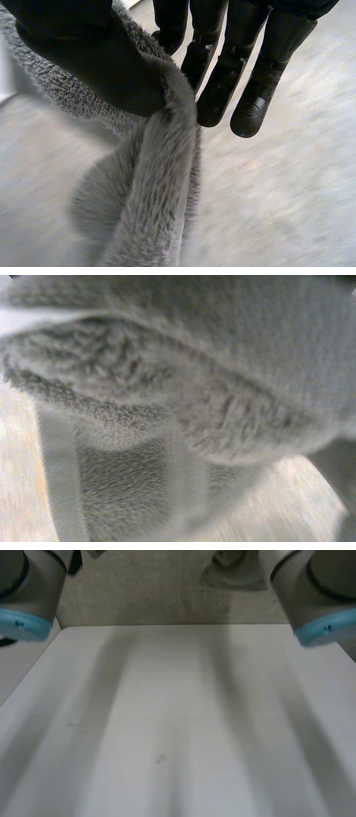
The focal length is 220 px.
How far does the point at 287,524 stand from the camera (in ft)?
1.778

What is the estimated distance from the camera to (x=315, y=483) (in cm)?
59.8

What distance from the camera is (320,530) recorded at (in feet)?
1.793

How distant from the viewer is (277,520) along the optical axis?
54.2 cm

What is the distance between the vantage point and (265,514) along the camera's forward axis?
0.545 metres

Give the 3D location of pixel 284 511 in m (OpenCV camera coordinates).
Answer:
(0.271, 0.260, 0.554)

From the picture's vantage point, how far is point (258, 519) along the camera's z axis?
53.7 cm

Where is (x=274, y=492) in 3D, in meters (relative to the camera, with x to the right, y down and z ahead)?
(0.254, 0.216, 0.572)

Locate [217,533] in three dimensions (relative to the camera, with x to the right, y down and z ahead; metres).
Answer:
(0.091, 0.291, 0.510)

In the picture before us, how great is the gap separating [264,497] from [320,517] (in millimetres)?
156

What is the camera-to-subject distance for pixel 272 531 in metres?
0.531

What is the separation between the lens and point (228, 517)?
53.0 cm

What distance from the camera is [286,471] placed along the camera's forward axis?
600mm
